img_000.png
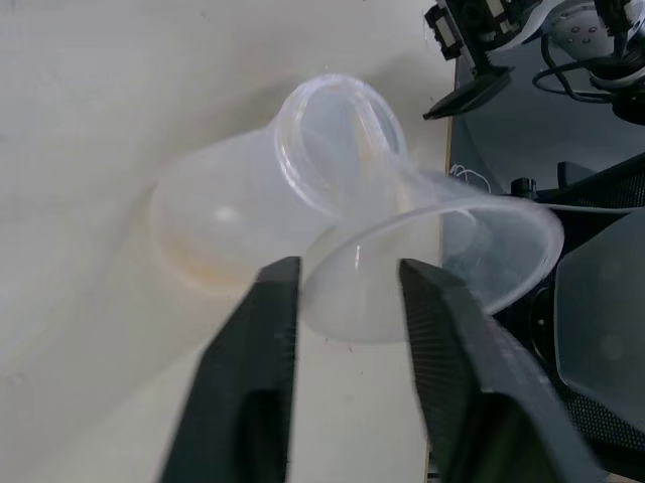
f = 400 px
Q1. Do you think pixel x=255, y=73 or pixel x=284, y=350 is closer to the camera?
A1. pixel x=284, y=350

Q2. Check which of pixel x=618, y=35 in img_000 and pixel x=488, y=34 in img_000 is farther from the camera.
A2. pixel x=618, y=35 in img_000

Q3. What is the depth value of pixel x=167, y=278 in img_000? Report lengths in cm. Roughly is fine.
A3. 21 cm

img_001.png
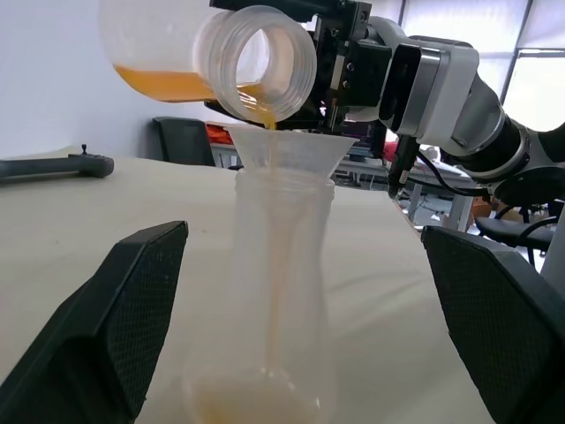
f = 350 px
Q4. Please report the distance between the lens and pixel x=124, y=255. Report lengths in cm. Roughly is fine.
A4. 7 cm

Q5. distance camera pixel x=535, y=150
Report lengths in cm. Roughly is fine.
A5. 30 cm

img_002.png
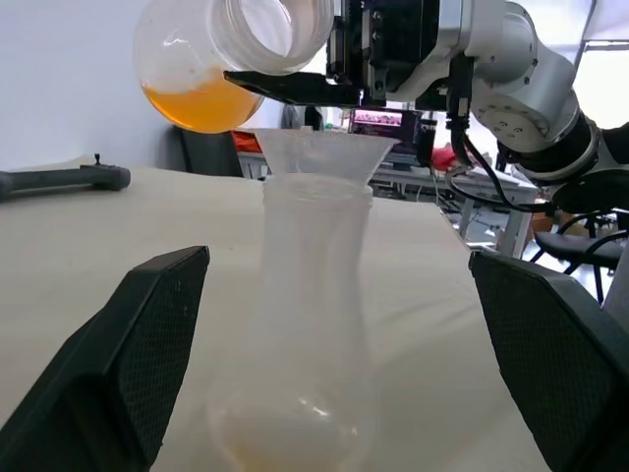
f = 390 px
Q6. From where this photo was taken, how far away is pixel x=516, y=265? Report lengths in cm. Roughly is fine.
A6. 8 cm

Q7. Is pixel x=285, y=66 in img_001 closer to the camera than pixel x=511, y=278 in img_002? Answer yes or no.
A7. no

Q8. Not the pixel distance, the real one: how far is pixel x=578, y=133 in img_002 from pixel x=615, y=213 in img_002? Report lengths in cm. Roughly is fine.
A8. 9 cm

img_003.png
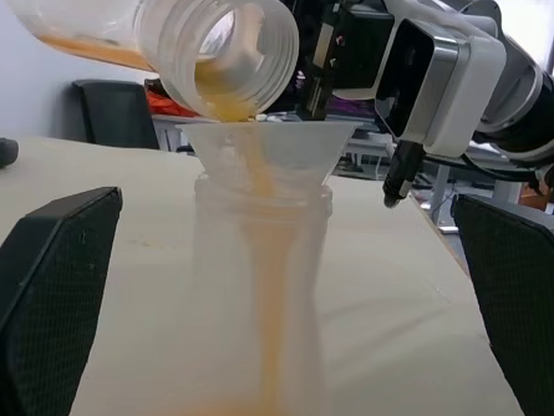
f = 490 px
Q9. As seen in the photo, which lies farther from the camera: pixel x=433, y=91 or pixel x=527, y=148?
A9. pixel x=527, y=148

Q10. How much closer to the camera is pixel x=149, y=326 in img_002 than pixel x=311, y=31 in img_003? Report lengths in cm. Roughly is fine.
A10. 14 cm

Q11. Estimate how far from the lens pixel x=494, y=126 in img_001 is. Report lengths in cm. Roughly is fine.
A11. 26 cm

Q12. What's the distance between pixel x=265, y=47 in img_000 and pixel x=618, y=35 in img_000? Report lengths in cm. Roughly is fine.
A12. 28 cm

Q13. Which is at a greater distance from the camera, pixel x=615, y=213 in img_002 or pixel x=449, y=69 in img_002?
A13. pixel x=615, y=213 in img_002

